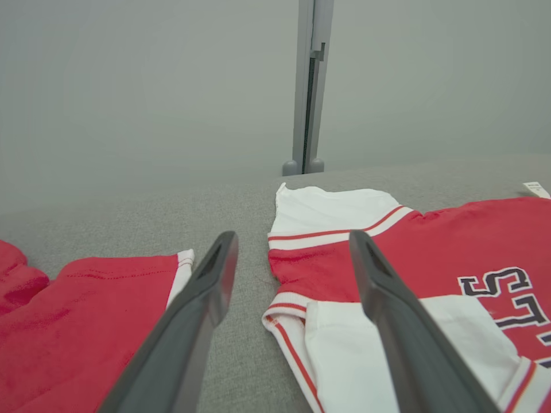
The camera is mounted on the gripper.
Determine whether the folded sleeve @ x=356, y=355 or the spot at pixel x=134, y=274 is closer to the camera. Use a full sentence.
Between the spot at pixel x=134, y=274 and the folded sleeve @ x=356, y=355, the nearer to the camera turns out to be the folded sleeve @ x=356, y=355.
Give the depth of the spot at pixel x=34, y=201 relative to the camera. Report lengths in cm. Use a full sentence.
The spot at pixel x=34, y=201 is at a depth of 63.8 cm.
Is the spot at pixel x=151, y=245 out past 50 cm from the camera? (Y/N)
N
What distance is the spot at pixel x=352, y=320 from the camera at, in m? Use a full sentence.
The distance from the camera to the spot at pixel x=352, y=320 is 0.179 m.
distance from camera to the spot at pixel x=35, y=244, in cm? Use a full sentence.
From the viewpoint of this photo, the spot at pixel x=35, y=244 is 27.8 cm away.
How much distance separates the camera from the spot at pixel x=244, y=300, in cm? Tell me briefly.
The depth of the spot at pixel x=244, y=300 is 20.6 cm.
